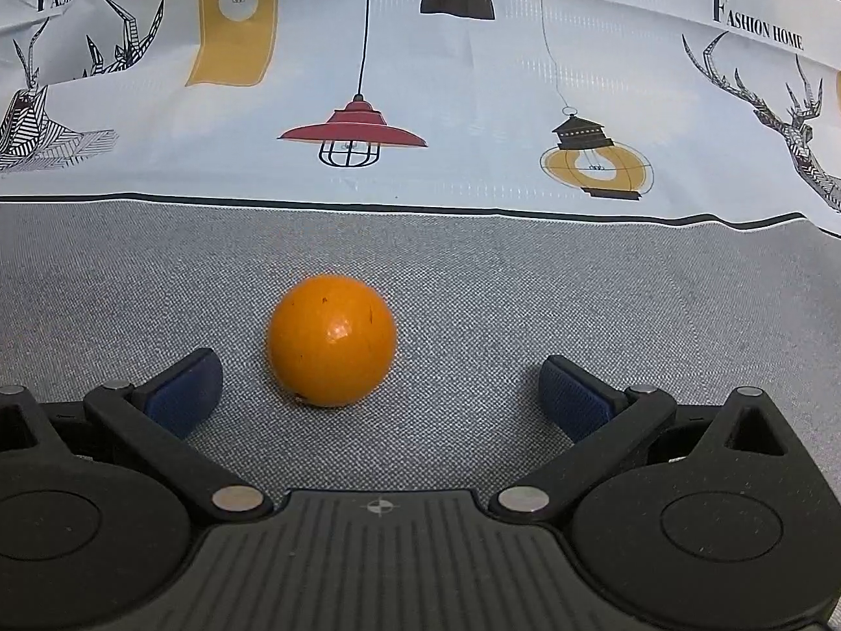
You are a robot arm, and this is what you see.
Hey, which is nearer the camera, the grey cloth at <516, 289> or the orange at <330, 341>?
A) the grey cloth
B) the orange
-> B
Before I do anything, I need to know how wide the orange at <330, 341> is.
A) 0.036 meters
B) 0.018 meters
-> A
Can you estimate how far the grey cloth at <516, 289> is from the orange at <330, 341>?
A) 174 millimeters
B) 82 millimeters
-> B
